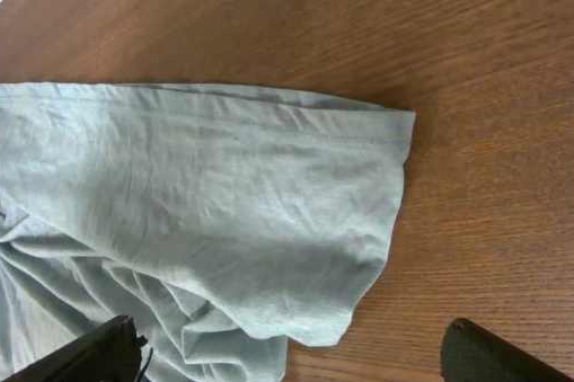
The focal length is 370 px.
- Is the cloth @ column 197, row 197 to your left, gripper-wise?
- yes
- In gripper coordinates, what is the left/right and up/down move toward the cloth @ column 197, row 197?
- left: 2.8 inches and down: 1.5 inches
